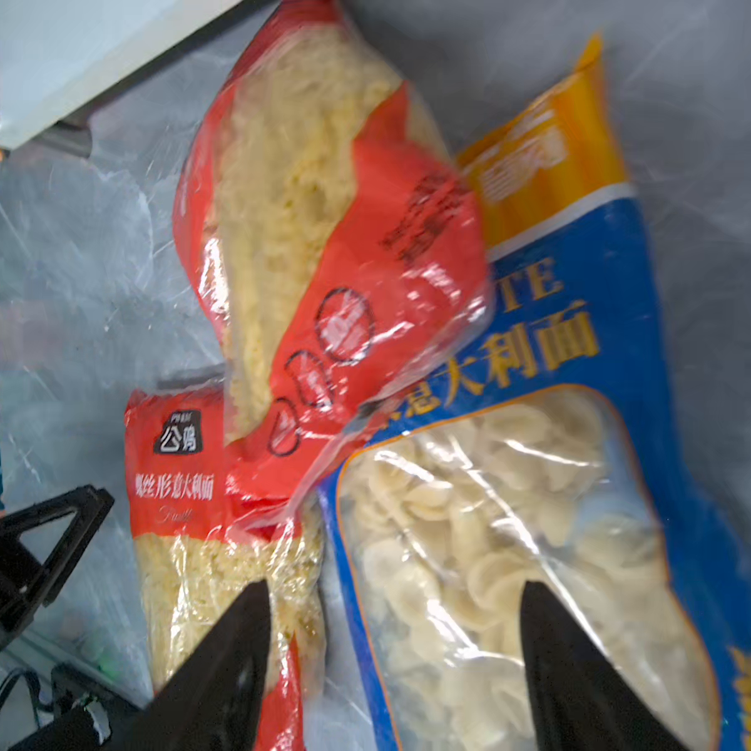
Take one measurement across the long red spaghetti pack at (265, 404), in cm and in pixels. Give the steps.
Actual size: about 16.0 cm
Endpoints: (152, 665), (406, 82)
Apparent size = sqrt((406 - 152)^2 + (665 - 82)^2) = 636 px
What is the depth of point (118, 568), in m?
0.38
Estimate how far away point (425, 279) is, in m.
0.11
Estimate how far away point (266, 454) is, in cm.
15.9
